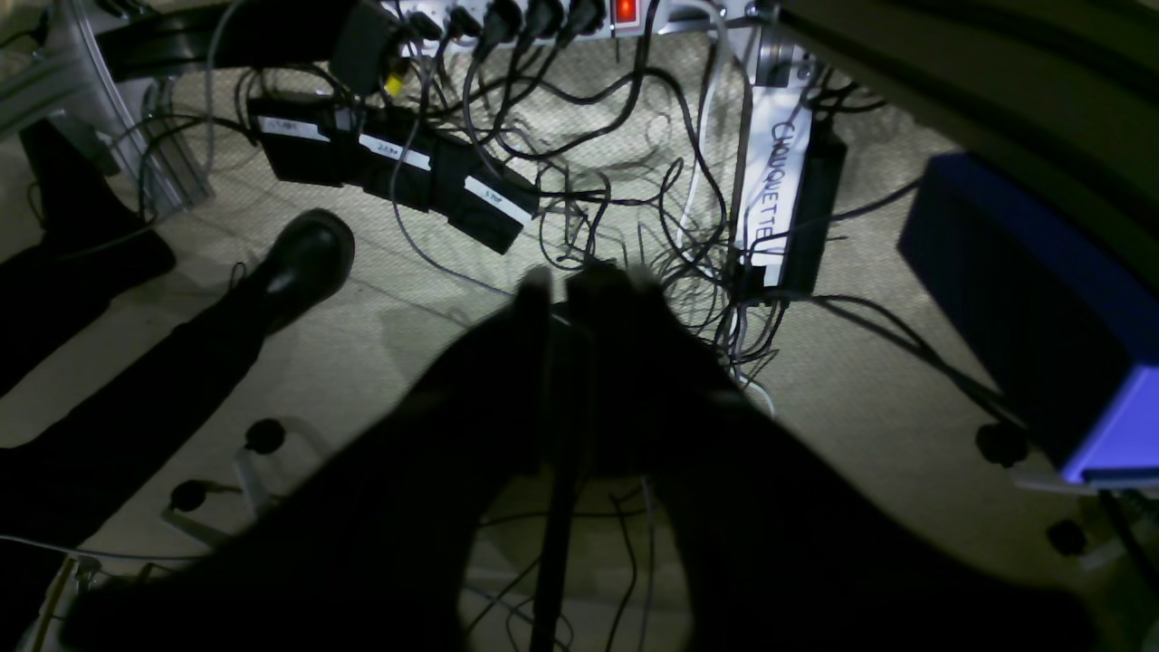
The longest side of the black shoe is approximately 16.3 centimeters.
